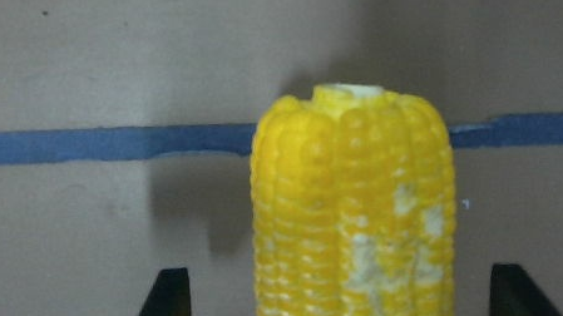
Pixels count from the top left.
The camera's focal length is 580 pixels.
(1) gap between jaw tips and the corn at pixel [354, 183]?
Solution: Around 4.5cm, I'd say.
